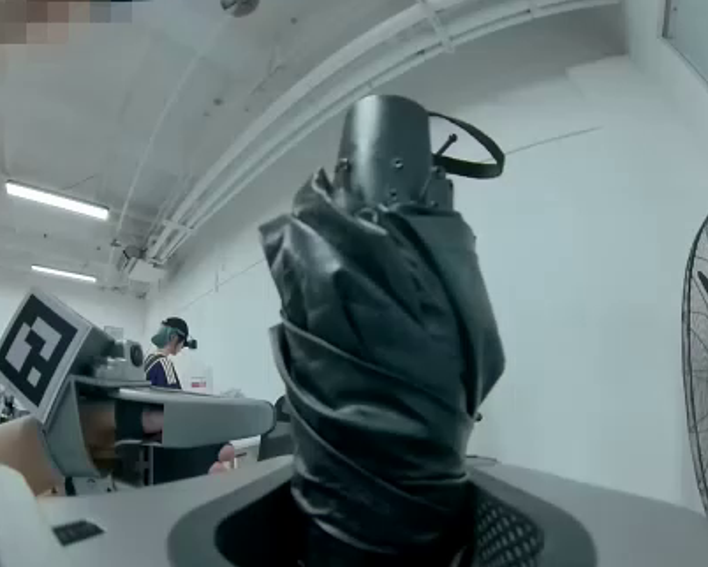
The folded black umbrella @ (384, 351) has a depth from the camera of 7 centimeters.
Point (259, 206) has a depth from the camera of 247 centimeters.
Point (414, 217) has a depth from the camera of 8 centimeters.
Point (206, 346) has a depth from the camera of 257 centimeters.
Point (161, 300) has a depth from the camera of 398 centimeters.
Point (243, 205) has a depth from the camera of 269 centimeters.
